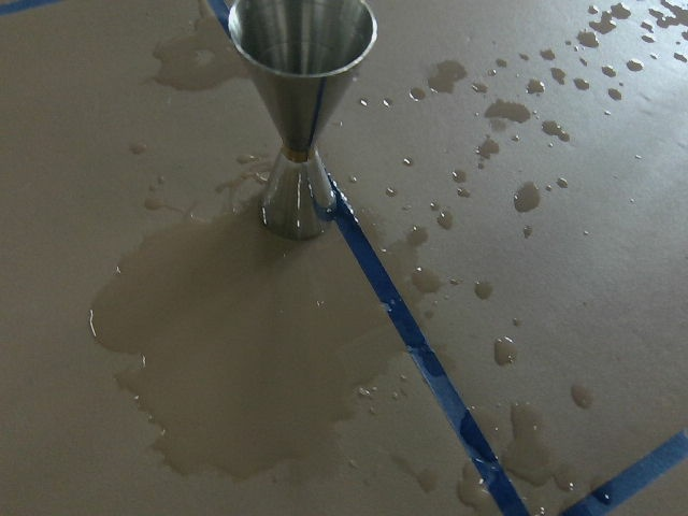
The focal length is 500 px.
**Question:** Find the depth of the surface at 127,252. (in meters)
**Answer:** 0.234 m.

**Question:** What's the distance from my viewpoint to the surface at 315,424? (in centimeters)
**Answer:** 22.0 cm.

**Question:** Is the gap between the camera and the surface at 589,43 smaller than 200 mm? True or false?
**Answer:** False.

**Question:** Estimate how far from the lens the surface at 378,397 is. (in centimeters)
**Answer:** 22.5 cm.

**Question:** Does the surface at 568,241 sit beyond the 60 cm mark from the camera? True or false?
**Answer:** False.

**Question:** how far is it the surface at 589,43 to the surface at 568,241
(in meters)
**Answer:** 0.131 m.

